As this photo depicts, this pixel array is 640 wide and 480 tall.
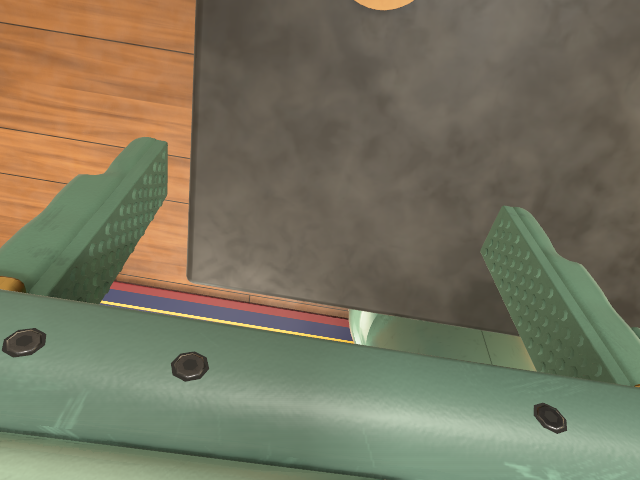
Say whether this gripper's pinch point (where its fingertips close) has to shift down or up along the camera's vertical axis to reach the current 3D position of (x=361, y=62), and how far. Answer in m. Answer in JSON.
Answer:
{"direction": "up", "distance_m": 0.142}

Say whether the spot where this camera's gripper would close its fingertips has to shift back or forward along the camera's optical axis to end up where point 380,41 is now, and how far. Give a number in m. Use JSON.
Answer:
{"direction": "forward", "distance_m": 0.235}

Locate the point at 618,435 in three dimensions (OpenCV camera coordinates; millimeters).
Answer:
(42, 28, 63)

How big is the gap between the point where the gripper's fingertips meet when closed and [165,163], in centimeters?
5.6

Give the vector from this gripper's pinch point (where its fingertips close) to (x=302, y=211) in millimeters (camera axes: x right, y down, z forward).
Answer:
(-23, -15, 301)

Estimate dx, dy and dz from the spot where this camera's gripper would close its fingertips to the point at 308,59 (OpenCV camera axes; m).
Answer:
(-0.015, -0.145, 0.244)

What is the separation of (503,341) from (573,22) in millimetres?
619

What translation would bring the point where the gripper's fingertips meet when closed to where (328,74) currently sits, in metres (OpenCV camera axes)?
(0.003, -0.134, 0.248)

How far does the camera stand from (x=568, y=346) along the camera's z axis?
107mm

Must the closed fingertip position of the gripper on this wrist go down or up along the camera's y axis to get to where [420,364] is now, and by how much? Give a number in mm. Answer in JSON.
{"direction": "down", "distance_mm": 32}

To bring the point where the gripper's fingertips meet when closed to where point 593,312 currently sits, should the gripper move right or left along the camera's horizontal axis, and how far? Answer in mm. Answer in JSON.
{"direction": "right", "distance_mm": 61}

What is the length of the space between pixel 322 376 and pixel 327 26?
381 mm

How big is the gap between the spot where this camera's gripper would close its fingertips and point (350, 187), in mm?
292

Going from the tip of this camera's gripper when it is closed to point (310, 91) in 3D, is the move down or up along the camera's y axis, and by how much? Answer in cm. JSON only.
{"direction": "up", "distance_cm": 12.1}

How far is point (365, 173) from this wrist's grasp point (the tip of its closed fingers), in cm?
28.9

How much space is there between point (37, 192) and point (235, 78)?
1.123 m

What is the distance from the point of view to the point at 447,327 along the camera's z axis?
0.869m

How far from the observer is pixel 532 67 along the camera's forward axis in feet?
1.272

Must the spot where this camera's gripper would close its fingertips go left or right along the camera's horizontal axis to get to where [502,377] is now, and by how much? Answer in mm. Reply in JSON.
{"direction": "right", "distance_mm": 23}

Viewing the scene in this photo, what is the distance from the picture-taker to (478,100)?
40.1 cm
